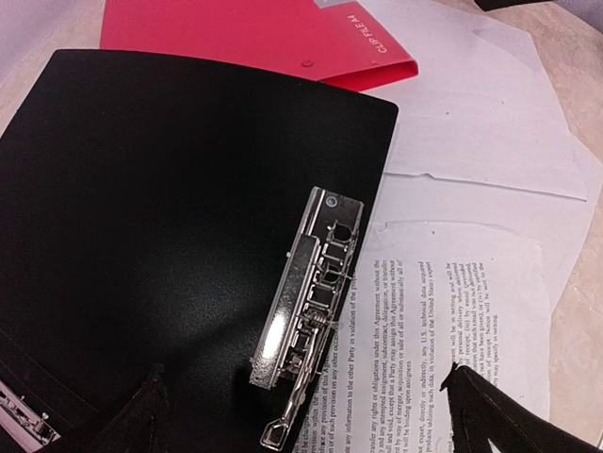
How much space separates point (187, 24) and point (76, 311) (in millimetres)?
246

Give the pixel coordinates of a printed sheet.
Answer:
[429, 330]

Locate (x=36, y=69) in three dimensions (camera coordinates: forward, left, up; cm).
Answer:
(27.5, 31.7, 18.8)

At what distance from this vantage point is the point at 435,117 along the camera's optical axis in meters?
0.213

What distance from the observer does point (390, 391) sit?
15.2 cm

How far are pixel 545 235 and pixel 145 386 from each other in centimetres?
23.0

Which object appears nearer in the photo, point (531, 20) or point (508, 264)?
point (508, 264)

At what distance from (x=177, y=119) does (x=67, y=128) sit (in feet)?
0.319

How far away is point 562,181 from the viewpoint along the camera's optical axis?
0.632ft

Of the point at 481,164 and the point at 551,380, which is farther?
the point at 481,164

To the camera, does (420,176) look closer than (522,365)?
No

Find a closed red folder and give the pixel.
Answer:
(246, 32)

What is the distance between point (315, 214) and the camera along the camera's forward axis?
173 millimetres

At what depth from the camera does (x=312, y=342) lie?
0.148 metres

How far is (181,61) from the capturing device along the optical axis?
207 millimetres

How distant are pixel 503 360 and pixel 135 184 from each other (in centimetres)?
23.9

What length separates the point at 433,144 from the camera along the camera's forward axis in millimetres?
205

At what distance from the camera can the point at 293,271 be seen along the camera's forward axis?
14.5cm

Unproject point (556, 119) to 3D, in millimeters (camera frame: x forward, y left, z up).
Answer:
(214, -215, 91)
